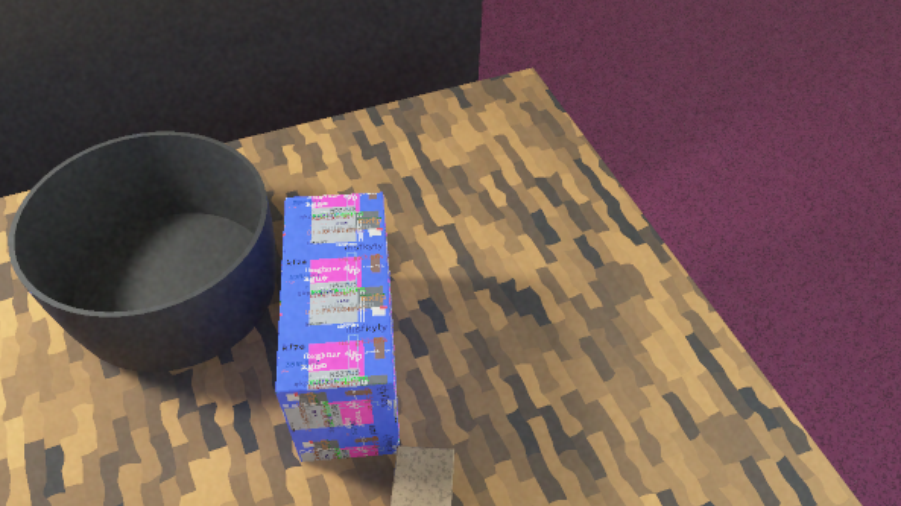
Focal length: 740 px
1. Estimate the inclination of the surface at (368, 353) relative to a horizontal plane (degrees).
0
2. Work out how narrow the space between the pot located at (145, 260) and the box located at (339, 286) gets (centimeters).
1.9
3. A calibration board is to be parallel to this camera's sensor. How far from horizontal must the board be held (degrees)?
39
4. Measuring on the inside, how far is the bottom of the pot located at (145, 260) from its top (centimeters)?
9.9
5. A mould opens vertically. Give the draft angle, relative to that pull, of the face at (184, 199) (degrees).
9
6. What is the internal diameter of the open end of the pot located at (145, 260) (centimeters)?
20.3
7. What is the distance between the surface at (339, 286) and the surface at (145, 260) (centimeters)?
27.1
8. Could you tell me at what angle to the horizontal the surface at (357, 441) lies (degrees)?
90
